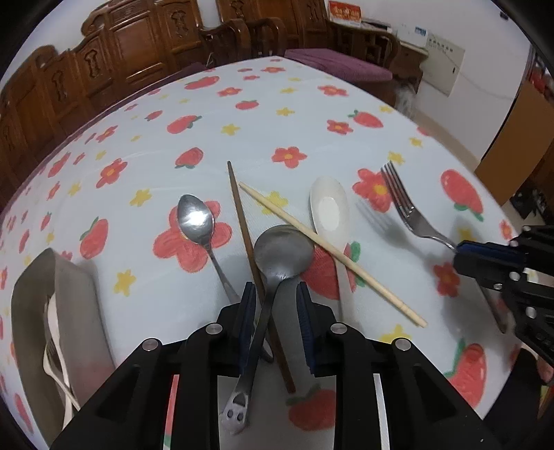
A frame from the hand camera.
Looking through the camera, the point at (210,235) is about 16.4 cm away.
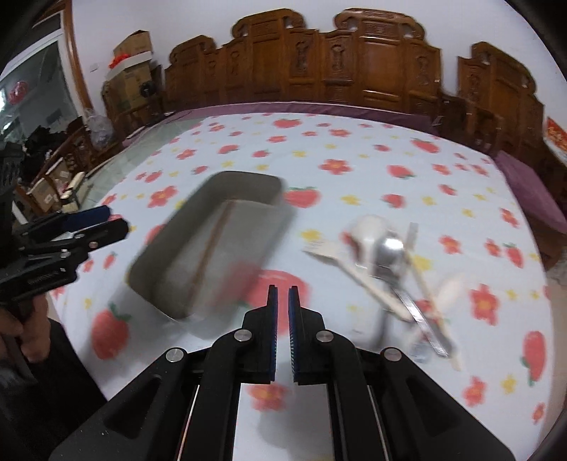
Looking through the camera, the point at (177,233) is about 26.4 cm away.
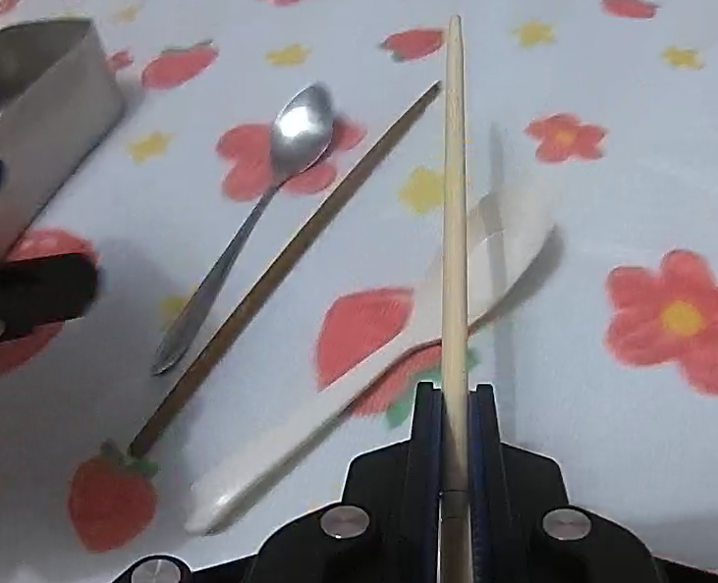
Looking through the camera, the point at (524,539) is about 7.5 cm away.
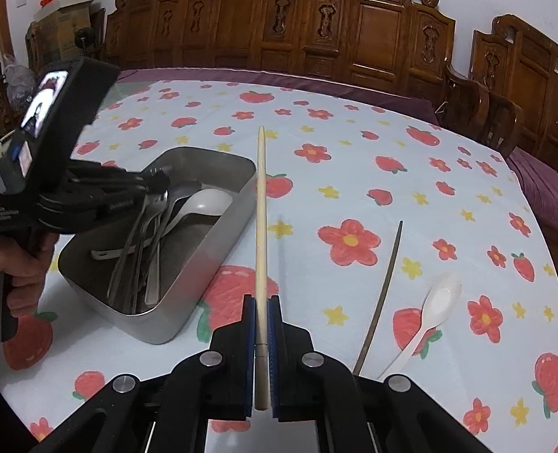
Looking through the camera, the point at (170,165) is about 31.9 cm away.
